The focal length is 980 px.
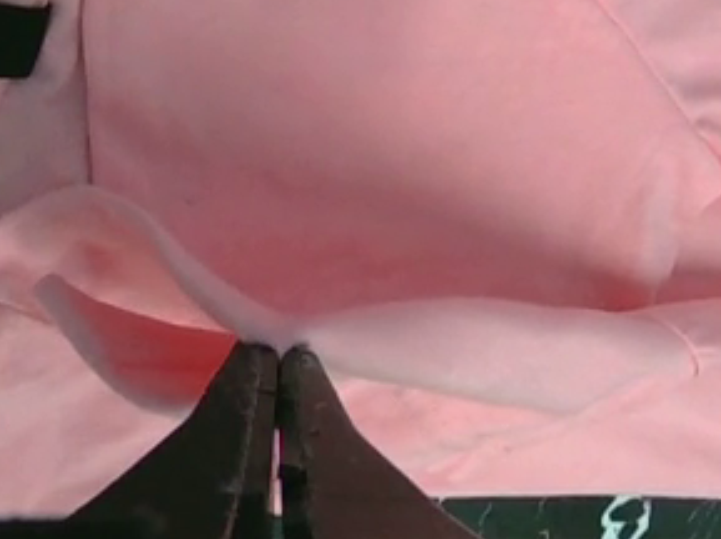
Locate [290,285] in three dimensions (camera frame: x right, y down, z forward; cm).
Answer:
(-1.8, 0.4, 24.4)

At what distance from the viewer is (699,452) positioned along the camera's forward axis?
357mm

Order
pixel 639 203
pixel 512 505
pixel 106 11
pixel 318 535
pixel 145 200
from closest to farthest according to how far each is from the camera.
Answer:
pixel 318 535 < pixel 106 11 < pixel 145 200 < pixel 639 203 < pixel 512 505

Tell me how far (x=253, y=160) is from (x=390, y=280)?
0.05 m

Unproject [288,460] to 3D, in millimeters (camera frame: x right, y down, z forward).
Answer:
(-8, 20, 101)

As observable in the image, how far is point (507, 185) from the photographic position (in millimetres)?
263

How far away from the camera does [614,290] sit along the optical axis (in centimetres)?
29.7

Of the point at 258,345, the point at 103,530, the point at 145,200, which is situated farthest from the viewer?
the point at 145,200

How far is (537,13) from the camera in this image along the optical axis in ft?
0.80

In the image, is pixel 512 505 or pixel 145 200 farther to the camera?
pixel 512 505

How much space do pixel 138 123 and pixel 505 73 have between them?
0.10m

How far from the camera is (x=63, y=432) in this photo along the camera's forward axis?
0.758 feet

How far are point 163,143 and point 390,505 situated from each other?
14.5cm

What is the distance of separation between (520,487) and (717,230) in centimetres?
10.4

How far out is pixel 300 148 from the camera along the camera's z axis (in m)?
0.23

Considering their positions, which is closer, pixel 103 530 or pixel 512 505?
pixel 103 530

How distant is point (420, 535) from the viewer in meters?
0.08

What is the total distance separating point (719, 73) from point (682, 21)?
2.3 centimetres

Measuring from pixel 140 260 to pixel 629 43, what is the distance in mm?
144

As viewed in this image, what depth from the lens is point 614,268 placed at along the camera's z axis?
0.29 metres

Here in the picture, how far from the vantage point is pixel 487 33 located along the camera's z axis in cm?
24.1

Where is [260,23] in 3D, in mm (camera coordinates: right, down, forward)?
(-22, -54, 212)

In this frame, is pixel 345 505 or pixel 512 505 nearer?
pixel 345 505
